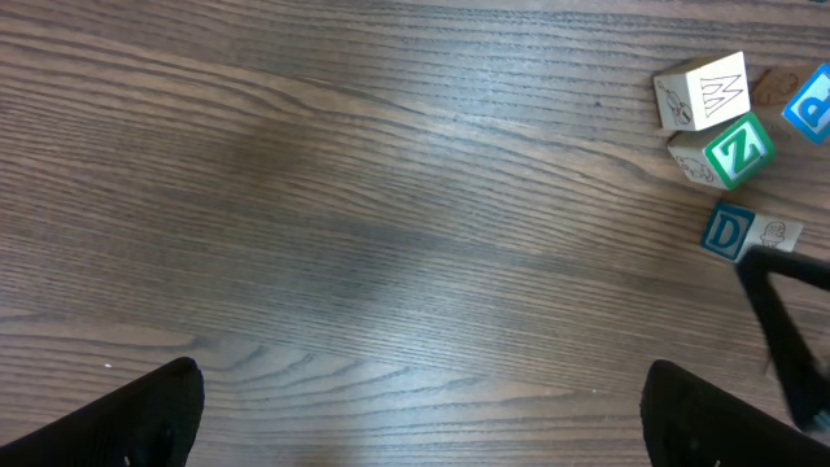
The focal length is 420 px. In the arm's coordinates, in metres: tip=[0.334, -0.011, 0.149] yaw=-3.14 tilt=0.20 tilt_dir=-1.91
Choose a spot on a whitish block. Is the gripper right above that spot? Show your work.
Whitish block: pixel (702, 90)
Spot straight below the gripper: (396, 220)
Gap right in the picture ≈ 0.150 m
Gap up in the picture ≈ 0.075 m
Picture right, in the arm's axes = (cos(yaw), sin(yaw)) = (cos(-3.14), sin(-3.14)) = (-1.000, -0.002)
Picture up, in the arm's axes = (-sin(yaw), cos(yaw)) = (0.002, -1.000)
Move = gap right × picture right + gap up × picture up = 0.150 × (-1.000, -0.002) + 0.075 × (0.002, -1.000) = (-0.150, -0.075) m
Target = tip + move = (0.334, -0.011) + (-0.150, -0.075) = (0.184, -0.086) m
Length of the move = √((-0.150)² + (-0.075)²) = 0.168 m
Lined up (within 0.02 m)? 0.168 ≥ 0.02, so no
